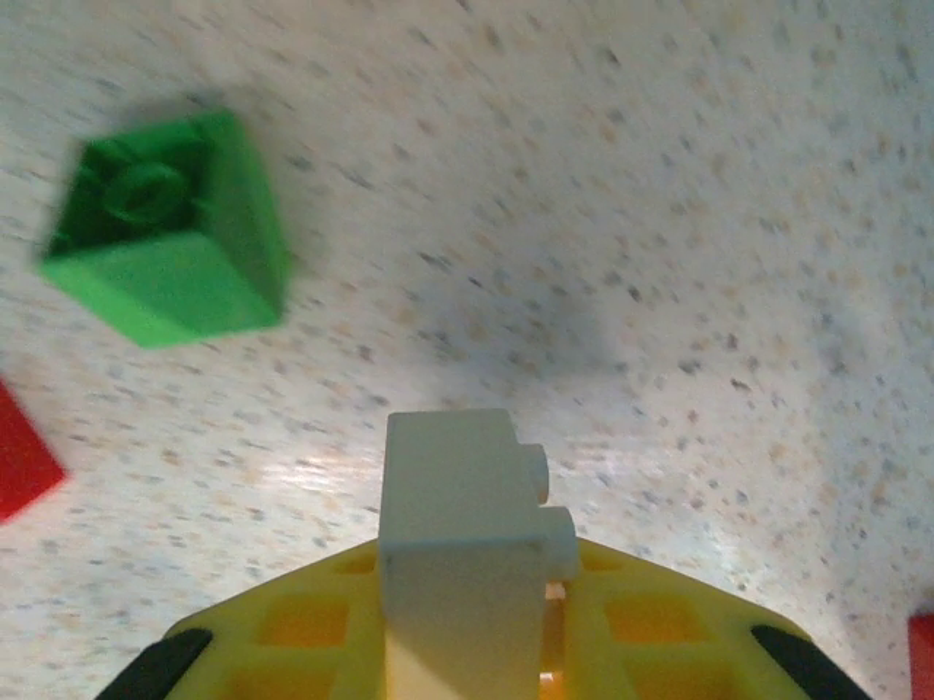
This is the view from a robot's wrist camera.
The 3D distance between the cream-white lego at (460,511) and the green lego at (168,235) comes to 0.065 m.
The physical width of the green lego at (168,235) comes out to 0.041 m.
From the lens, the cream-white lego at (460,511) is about 0.067 m away.
